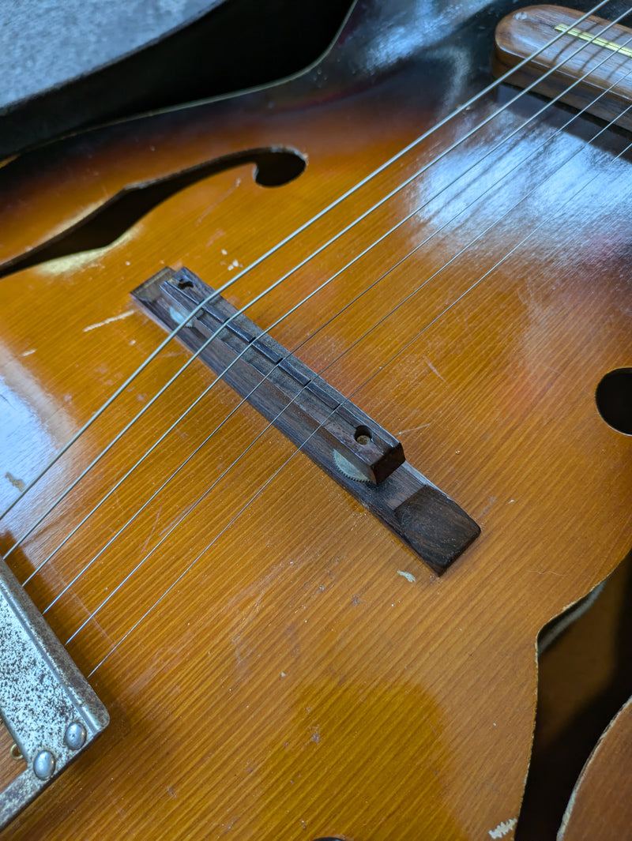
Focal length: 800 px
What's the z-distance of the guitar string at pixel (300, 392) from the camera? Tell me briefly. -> Around 0.263 m.
